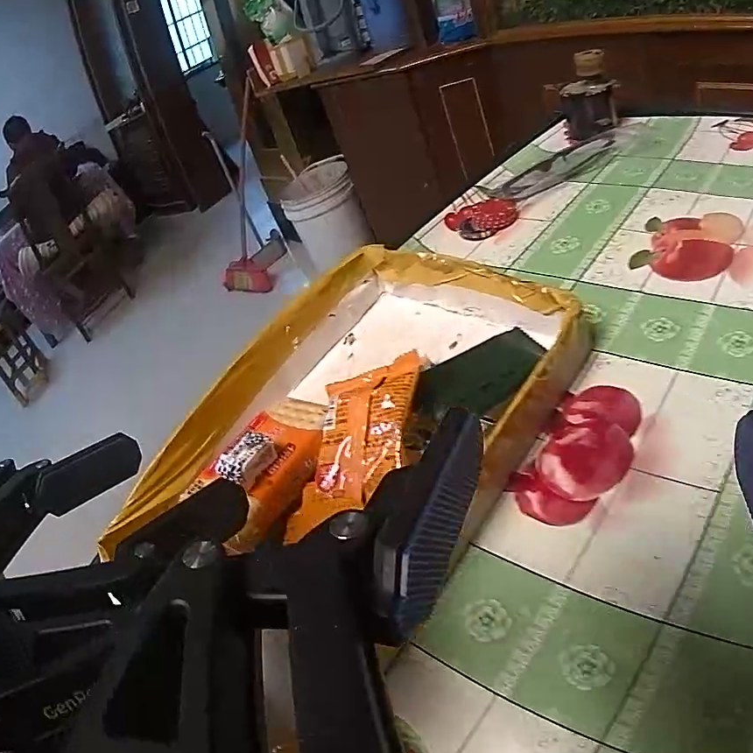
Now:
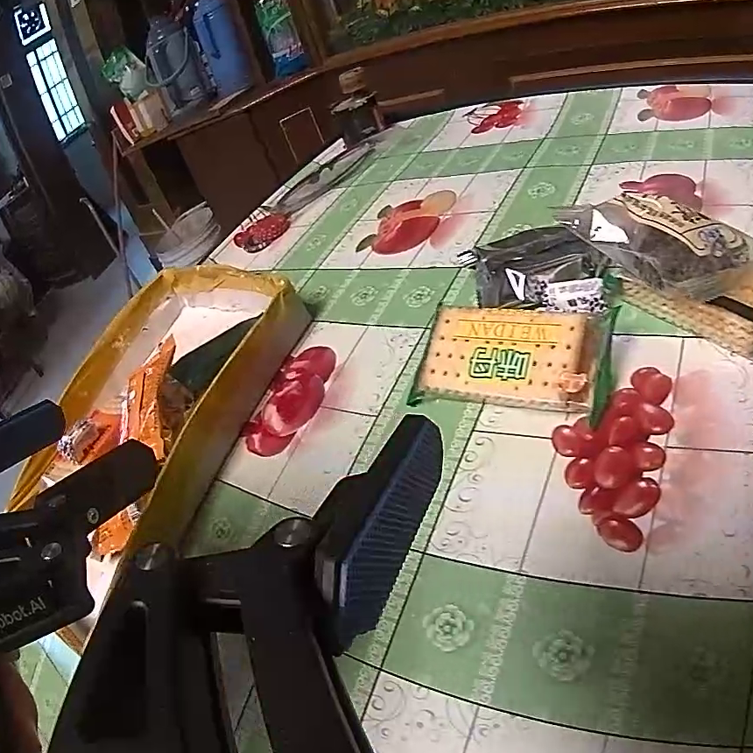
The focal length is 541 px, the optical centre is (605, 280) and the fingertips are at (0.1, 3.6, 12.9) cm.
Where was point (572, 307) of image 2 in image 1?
out of view
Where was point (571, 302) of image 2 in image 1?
out of view
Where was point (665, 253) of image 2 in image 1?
out of view
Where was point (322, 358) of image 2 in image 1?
[620, 403]
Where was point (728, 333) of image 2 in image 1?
out of view
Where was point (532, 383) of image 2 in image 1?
out of view
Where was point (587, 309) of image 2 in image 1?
out of view
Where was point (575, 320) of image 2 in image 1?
out of view
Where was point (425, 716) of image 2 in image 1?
out of view
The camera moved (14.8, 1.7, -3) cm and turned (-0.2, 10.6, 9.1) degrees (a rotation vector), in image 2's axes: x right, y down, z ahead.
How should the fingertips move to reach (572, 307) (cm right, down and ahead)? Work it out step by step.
In image 1: out of view, so can't triangulate
Depth by eye ~ 29.0 cm
Right of the camera = (x - centre x) * depth / focal length = (572 - 605) * 29.0 / 541 = -1.8 cm
Down from the camera = (y - centre y) * depth / focal length = (307 - 280) * 29.0 / 541 = 1.4 cm
From the fingertips = (right, down, depth) - fingertips = (-1.8, 1.4, 29.0) - (0.1, 3.6, 12.9) = (-1.9, -2.2, 16.1) cm
Would the fingertips close on that exact spot? no
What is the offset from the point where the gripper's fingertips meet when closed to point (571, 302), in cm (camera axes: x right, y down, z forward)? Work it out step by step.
In image 1: out of view, so can't triangulate
Depth by eye ~ 28.9 cm
Right of the camera = (x - centre x) * depth / focal length = (571 - 605) * 28.9 / 541 = -1.8 cm
Down from the camera = (y - centre y) * depth / focal length = (302 - 280) * 28.9 / 541 = 1.2 cm
From the fingertips = (right, down, depth) - fingertips = (-1.8, 1.2, 28.9) - (0.1, 3.6, 12.9) = (-1.9, -2.4, 16.0) cm
Would the fingertips close on that exact spot? no
